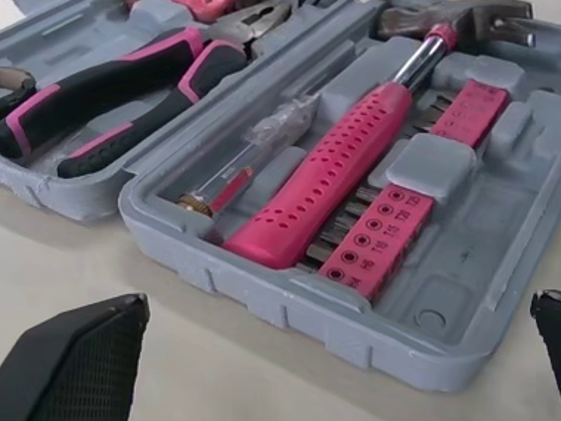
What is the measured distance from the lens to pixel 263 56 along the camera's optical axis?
0.849 feet

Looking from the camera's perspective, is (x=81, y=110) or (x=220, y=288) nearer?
(x=220, y=288)

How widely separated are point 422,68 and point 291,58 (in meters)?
0.055

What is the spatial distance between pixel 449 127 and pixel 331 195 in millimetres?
61

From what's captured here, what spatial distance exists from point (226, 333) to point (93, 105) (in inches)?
4.81

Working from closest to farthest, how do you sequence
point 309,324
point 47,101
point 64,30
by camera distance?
point 309,324 → point 47,101 → point 64,30

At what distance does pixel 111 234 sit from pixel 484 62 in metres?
0.168

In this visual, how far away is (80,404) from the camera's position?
7.2 cm

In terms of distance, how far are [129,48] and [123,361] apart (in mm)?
217

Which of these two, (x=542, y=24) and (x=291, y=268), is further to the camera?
(x=542, y=24)

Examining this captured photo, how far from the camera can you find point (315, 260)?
176 millimetres

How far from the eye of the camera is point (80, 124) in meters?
0.243

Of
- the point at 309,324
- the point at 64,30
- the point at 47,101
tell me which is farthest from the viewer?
the point at 64,30

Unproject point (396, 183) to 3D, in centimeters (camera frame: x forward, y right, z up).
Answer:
(19.4, 3.9, 0.9)

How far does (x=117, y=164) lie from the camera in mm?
200

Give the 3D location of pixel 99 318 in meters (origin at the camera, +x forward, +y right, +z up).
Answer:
(0.084, -0.026, -0.016)

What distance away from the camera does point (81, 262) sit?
0.198 m

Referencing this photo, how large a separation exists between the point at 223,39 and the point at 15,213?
0.121 meters

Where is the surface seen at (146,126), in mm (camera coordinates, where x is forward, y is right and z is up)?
(220, -49, 31)

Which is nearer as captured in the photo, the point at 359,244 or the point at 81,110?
the point at 359,244

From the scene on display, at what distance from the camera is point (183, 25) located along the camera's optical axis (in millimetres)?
299

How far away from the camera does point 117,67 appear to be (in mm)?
249

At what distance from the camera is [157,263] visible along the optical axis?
19.6 centimetres
